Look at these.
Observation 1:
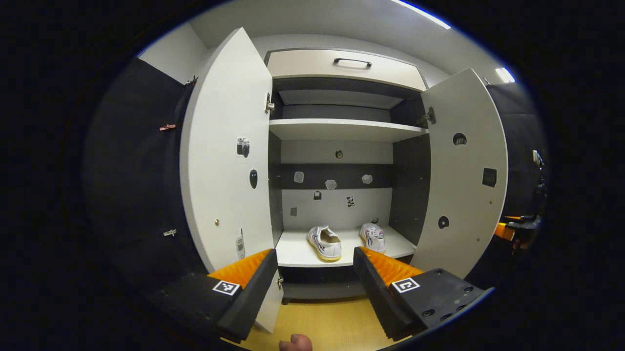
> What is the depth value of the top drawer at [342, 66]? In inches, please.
13.9 in
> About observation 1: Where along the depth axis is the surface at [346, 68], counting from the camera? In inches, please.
13.9 in
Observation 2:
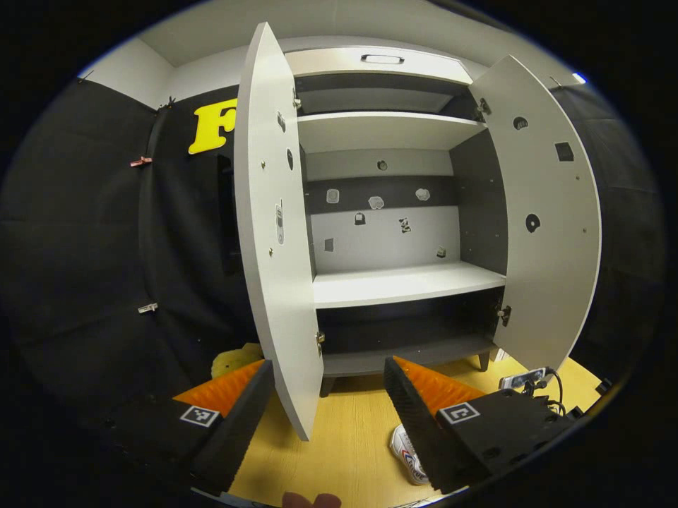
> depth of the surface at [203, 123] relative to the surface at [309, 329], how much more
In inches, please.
13.8 in
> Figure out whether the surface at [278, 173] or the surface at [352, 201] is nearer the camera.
The surface at [278, 173]
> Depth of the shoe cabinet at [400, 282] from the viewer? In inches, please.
21.5 in
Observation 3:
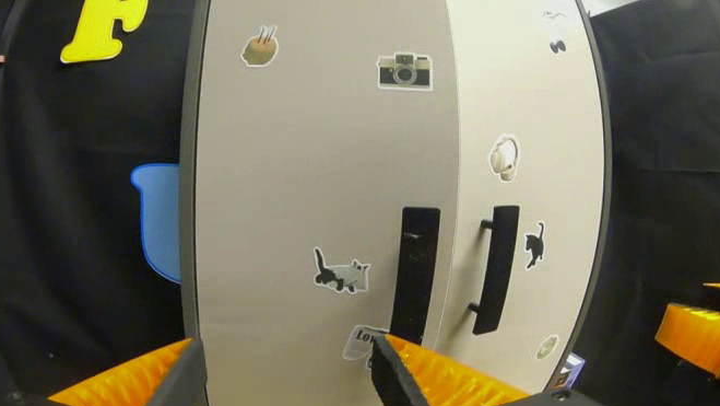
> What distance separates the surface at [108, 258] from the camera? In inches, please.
26.0 in
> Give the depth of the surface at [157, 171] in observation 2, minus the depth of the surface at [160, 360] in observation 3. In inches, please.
23.7 in
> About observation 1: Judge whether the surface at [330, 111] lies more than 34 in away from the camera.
No
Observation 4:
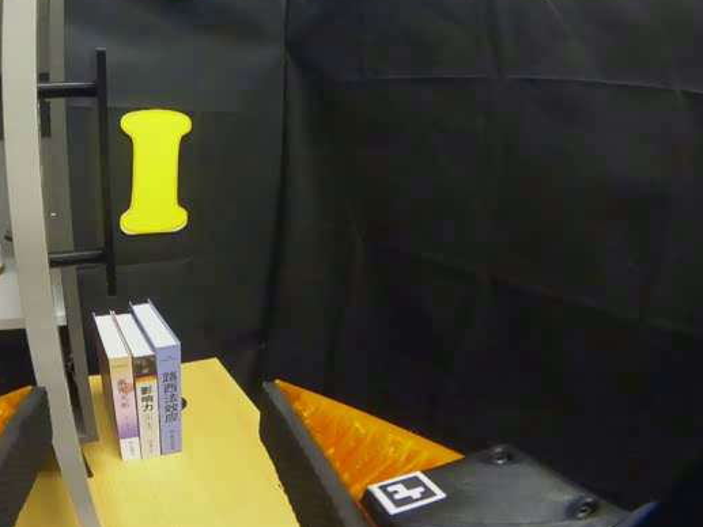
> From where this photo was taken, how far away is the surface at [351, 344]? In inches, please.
42.2 in
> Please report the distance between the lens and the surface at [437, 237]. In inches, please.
34.0 in
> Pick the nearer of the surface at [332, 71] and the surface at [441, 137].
The surface at [441, 137]
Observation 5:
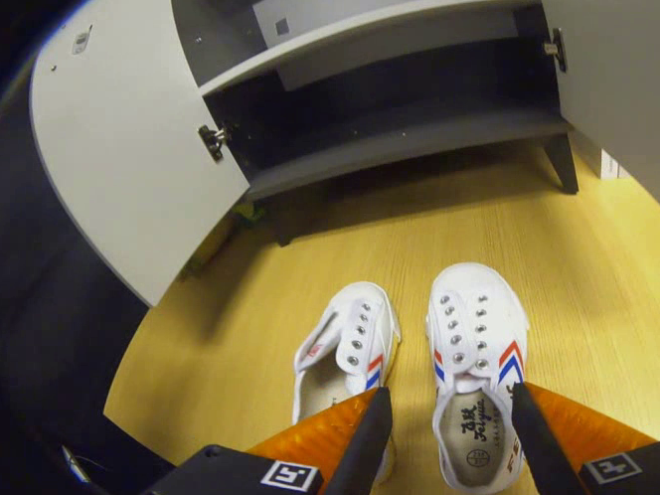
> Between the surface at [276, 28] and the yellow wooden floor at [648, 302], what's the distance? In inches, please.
32.2 in
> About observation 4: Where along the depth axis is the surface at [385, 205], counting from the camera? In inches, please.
36.9 in
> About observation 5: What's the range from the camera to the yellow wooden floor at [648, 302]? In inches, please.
7.4 in
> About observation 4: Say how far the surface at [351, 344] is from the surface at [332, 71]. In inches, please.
29.0 in
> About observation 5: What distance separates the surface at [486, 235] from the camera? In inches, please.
14.8 in
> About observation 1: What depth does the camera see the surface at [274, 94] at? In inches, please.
16.4 in
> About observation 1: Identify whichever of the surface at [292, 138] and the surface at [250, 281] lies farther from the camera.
The surface at [292, 138]
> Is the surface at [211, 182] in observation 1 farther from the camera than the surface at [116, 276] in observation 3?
No
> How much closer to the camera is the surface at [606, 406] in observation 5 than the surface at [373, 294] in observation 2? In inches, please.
12.6 in
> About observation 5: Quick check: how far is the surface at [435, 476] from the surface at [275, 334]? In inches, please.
10.9 in
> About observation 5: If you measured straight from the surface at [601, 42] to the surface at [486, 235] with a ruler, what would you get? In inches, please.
11.8 in
